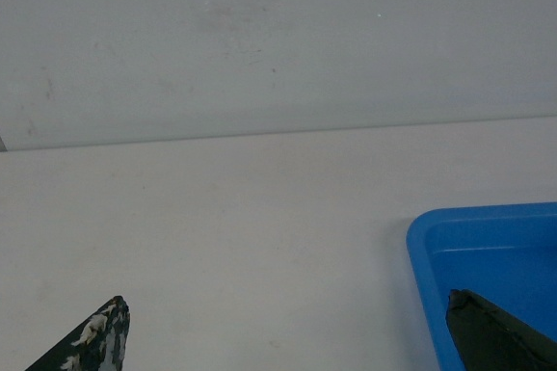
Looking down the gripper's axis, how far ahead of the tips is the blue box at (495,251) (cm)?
around 18.3 centimeters
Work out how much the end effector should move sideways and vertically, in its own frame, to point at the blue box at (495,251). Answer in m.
right by 0.187 meters; down by 0.111 meters
